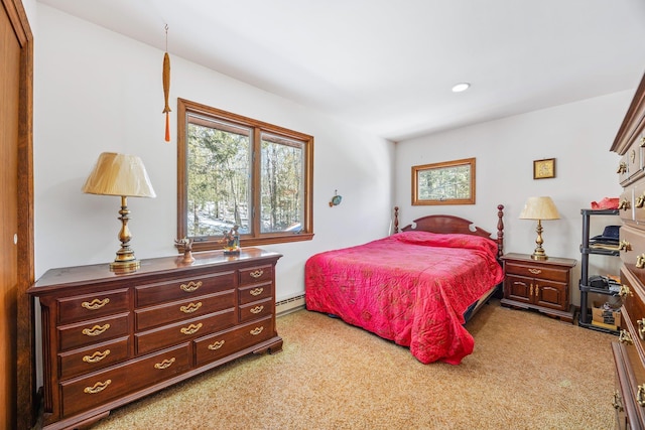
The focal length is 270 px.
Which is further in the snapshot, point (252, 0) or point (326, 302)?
point (326, 302)

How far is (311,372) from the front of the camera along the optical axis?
196 centimetres

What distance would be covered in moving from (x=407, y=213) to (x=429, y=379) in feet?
10.1

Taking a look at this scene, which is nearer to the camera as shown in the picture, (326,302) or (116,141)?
(116,141)

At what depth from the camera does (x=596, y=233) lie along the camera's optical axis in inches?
116

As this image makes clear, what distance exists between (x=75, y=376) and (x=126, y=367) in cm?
22

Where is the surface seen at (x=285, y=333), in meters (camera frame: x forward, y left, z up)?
(2.55, 0.35, -1.12)

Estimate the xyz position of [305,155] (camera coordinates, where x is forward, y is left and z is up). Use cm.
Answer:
(336, 21, 74)

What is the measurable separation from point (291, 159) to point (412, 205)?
2.34 m

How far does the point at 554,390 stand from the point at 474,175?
9.18ft

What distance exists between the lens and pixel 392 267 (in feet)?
8.05

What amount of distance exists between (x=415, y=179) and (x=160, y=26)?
12.5 feet

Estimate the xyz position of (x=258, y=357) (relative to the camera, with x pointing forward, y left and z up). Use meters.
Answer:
(2.14, 0.51, -1.13)

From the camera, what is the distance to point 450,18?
1.79 meters

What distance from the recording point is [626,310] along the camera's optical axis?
99 centimetres

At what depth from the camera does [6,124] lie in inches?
51.2

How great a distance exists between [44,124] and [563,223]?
4854mm

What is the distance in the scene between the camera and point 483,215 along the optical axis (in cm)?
381

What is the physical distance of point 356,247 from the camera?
370 centimetres

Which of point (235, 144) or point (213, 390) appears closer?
point (213, 390)

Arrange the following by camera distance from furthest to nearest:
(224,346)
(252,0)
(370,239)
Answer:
(370,239), (224,346), (252,0)

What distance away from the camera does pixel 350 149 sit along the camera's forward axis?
391cm

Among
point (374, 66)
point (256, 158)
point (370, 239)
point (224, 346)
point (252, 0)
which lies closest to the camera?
point (252, 0)
